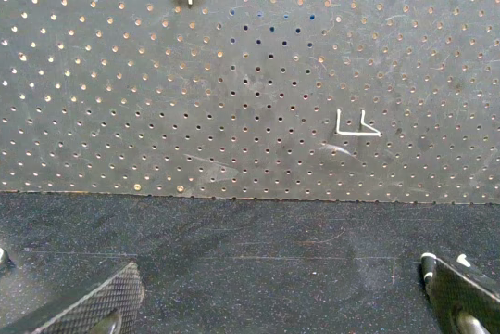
**Which way is the hook @ column 375, row 134, left or right of the gripper jaws?**
Hmm, right.

**tcp to the pegboard @ column 161, row 97 along the approach axis, how far
Report lengths in inches.**
Around 9.7 inches to go.

**Quick one: depth of the hook @ column 375, row 134, in inches?**
About 13.1 inches.

**To grab the pegboard @ column 161, row 97, do I steer left or right?**
Pretty sure it's left.

